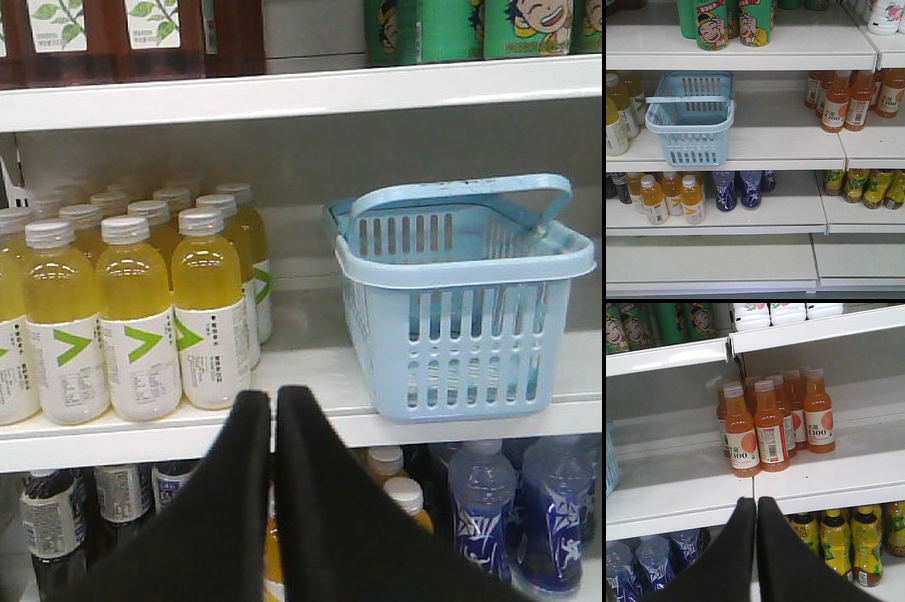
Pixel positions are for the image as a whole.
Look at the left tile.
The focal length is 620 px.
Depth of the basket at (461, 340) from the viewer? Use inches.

Approximately 20.1 inches.

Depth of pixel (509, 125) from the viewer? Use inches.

Approximately 33.0 inches.

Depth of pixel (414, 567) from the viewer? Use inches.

Approximately 2.6 inches.

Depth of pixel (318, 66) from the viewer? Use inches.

Approximately 30.5 inches.

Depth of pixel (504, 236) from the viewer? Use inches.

Approximately 25.6 inches.

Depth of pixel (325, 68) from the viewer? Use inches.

Approximately 30.6 inches.

